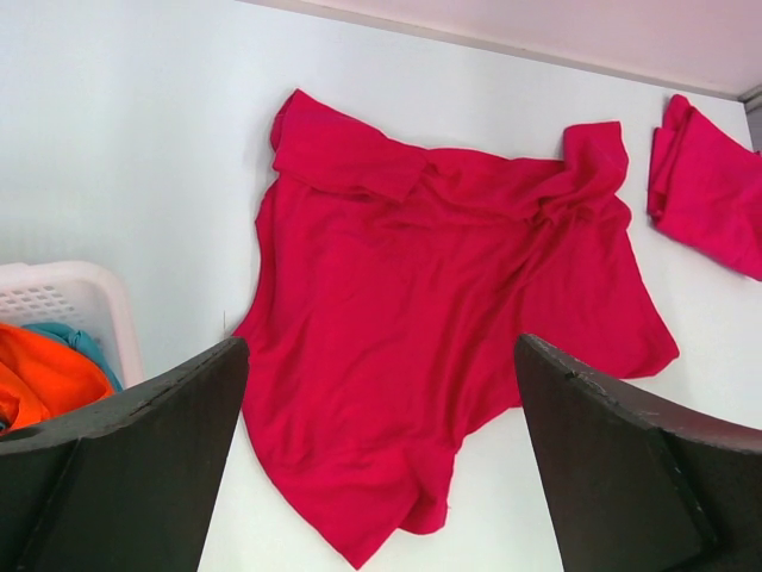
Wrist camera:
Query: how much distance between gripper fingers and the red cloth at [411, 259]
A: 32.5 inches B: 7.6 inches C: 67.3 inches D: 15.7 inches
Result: D
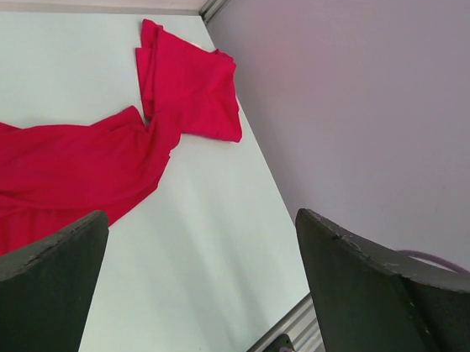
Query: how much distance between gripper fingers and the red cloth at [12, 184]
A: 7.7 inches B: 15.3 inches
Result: B
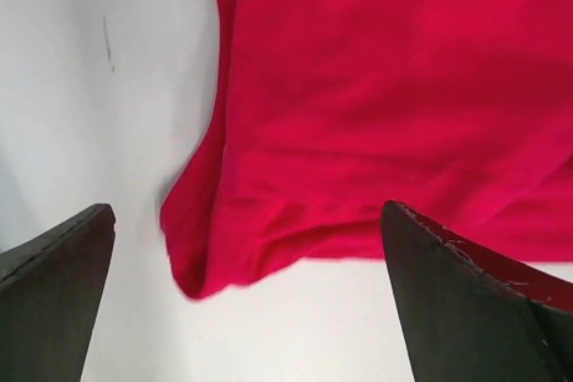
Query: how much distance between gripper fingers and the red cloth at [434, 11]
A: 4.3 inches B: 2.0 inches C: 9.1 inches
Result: A
